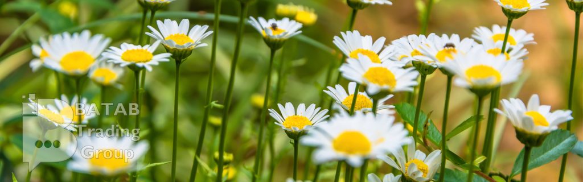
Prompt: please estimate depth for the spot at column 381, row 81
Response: 276 millimeters

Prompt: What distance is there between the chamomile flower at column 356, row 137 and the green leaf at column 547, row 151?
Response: 102 millimeters

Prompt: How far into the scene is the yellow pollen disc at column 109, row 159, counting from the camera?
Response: 262 millimeters

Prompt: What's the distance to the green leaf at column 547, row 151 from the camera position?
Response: 314 millimeters

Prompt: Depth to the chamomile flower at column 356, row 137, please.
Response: 248 millimeters

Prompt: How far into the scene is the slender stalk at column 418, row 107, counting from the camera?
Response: 299 millimeters

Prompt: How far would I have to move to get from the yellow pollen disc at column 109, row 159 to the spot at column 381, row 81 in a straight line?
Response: 92 millimeters

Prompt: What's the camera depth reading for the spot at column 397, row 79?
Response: 283 millimeters

